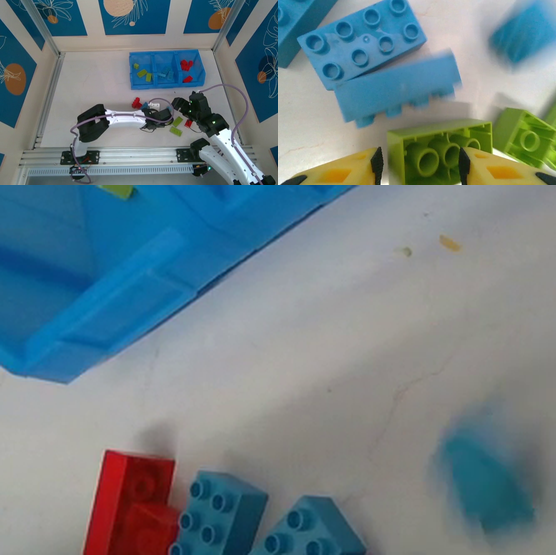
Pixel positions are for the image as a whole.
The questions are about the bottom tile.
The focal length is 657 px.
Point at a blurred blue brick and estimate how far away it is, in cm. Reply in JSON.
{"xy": [488, 480], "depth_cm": 25.1}
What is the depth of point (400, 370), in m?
0.28
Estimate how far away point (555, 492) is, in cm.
24.1
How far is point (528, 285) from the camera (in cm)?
25.7
